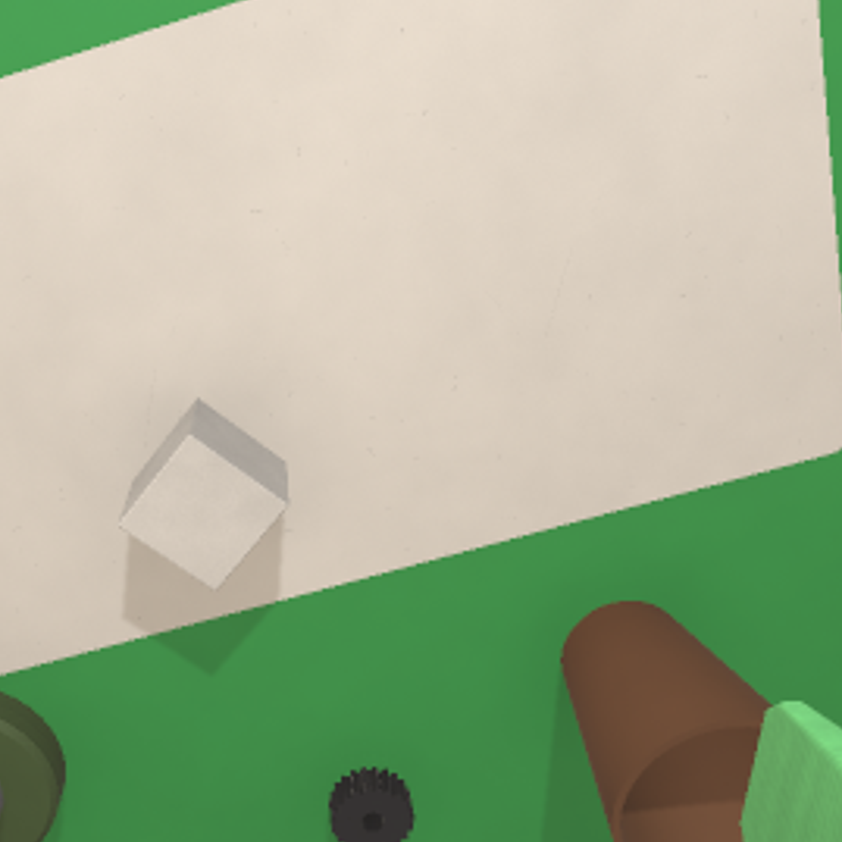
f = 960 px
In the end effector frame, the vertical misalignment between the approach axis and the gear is 241 millimeters down.
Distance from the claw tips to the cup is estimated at 280 millimeters.
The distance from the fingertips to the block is 255 millimeters.
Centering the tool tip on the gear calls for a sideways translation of 38 millimeters right.
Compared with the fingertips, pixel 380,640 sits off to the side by 41 millimeters right.
